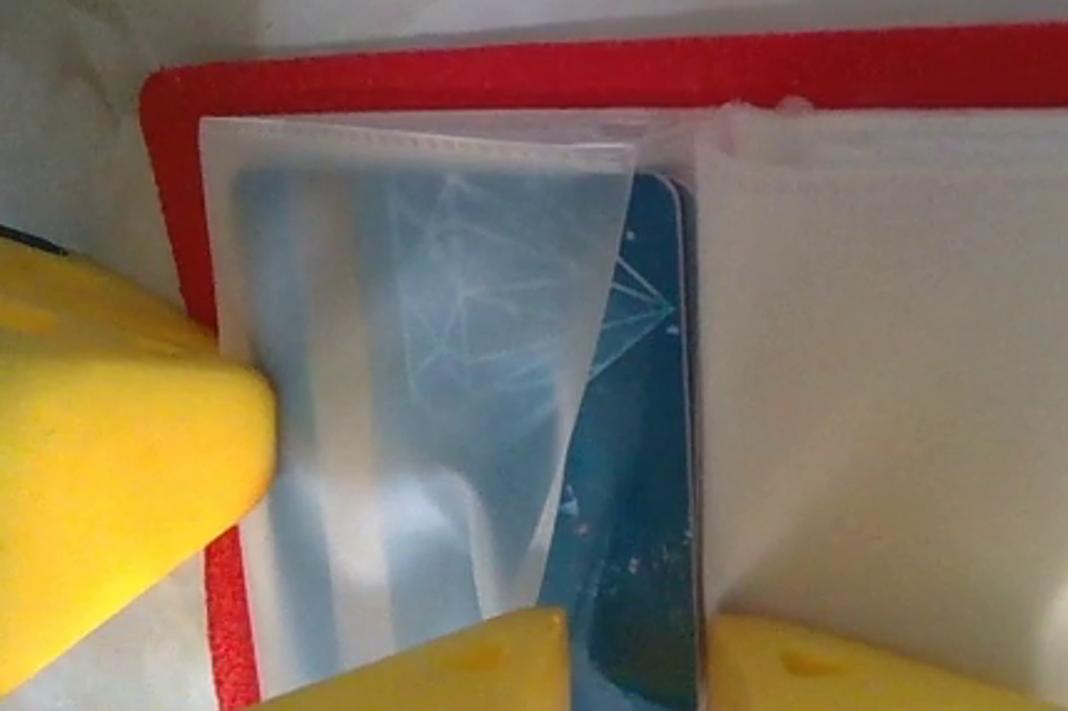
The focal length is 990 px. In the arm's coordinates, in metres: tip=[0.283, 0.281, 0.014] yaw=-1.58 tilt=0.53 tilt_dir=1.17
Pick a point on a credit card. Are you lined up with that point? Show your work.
Credit card: pixel (642, 502)
Going straight down, the gripper lands at: (661, 657)
Offset right in the picture ≈ -0.002 m
Offset up in the picture ≈ 0.016 m
Picture right, in the arm's axes = (cos(yaw), sin(yaw)) = (cos(-1.58), sin(-1.58)) = (-0.009, -1.000)
Picture up, in the arm's axes = (-sin(yaw), cos(yaw)) = (1.000, -0.009)
Move = offset right × picture right + offset up × picture up = -0.002 × (-0.009, -1.000) + 0.016 × (1.000, -0.009) = (0.016, 0.002) m
Goal = tip + move = (0.283, 0.281) + (0.016, 0.002) = (0.299, 0.283) m
Length of the move = √(0.016² + 0.002²) = 0.016 m
Lined up (within 0.02 m)? 0.016 < 0.02, so yes
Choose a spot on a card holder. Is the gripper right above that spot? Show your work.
Card holder: pixel (854, 66)
Going straight down, the gripper lands at: (661, 657)
Offset right in the picture ≈ 0.014 m
Offset up in the picture ≈ 0.055 m
Picture right, in the arm's axes = (cos(yaw), sin(yaw)) = (cos(-1.58), sin(-1.58)) = (-0.009, -1.000)
Picture up, in the arm's axes = (-sin(yaw), cos(yaw)) = (1.000, -0.009)
Move = offset right × picture right + offset up × picture up = 0.014 × (-0.009, -1.000) + 0.055 × (1.000, -0.009) = (0.055, -0.014) m
Goal = tip + move = (0.283, 0.281) + (0.055, -0.014) = (0.338, 0.267) m
Length of the move = √(0.055² + (-0.014)²) = 0.057 m
Lined up (within 0.02 m)? 0.057 ≥ 0.02, so no
